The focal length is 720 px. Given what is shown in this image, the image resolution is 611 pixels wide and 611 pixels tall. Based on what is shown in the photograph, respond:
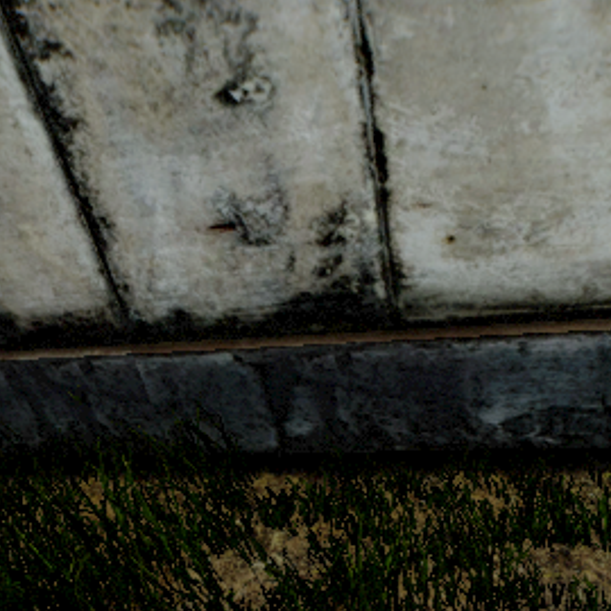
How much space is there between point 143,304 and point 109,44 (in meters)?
1.07

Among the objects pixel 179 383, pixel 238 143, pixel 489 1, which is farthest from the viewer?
pixel 179 383

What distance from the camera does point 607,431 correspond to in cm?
315

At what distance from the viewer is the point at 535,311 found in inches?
117

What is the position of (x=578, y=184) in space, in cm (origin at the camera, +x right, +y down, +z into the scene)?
(99, -42, 267)

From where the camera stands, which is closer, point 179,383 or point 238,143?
point 238,143

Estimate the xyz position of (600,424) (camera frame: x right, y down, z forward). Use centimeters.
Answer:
(133, 54, 314)

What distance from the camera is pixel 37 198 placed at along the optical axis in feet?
10.2

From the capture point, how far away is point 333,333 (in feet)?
10.5

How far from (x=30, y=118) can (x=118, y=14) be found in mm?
562

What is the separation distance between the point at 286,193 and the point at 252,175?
0.14 metres

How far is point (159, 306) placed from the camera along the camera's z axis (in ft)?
10.8

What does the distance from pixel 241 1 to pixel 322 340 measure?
134cm

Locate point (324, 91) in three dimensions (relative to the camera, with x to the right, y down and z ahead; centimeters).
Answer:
(7, -72, 268)

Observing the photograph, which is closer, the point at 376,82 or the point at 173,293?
the point at 376,82

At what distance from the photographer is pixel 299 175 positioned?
285cm

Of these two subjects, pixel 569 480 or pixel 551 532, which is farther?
pixel 569 480

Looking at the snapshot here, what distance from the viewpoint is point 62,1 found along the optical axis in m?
2.70

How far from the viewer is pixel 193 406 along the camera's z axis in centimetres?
352

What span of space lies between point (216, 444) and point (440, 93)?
1883 millimetres

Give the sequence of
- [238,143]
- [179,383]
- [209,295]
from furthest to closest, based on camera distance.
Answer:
[179,383] > [209,295] > [238,143]

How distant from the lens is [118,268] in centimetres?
323

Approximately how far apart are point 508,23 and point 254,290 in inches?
55.0
